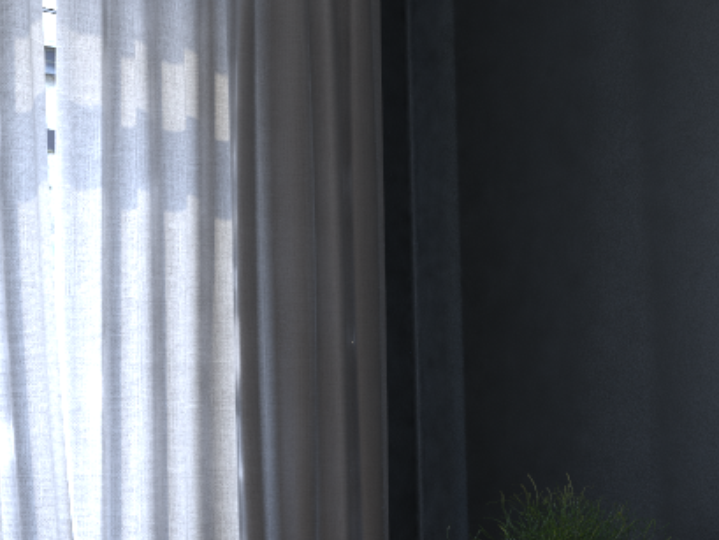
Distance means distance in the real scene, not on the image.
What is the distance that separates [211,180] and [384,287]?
608mm

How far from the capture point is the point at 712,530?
3.48 meters

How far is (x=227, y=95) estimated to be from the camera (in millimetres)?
3775

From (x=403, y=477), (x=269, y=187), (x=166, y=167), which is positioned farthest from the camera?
(x=403, y=477)

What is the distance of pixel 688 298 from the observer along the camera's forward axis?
141 inches

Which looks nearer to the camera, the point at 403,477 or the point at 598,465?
the point at 598,465

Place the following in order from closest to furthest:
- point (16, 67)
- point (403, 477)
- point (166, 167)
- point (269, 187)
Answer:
point (16, 67)
point (166, 167)
point (269, 187)
point (403, 477)

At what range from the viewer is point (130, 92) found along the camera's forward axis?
142 inches

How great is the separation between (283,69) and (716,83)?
3.51 ft

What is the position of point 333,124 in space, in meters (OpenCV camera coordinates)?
(-0.06, -0.37, 3.95)

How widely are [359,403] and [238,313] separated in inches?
16.4

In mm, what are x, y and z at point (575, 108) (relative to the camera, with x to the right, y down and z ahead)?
(546, -407, 3918)

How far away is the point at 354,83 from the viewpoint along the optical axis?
4.03m

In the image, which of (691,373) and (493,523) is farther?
(493,523)

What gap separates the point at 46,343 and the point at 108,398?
18 centimetres

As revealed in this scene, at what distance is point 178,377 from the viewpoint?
3.59m

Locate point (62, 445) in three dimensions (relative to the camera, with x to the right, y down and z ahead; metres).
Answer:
(-0.64, 0.38, 3.41)

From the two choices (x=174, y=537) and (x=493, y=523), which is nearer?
(x=174, y=537)

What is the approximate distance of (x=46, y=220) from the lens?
3.47m

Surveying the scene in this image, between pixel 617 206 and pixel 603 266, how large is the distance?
0.15m

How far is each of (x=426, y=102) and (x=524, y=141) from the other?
42 cm

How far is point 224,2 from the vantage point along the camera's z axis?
12.5 ft

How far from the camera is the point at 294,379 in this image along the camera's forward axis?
380 cm
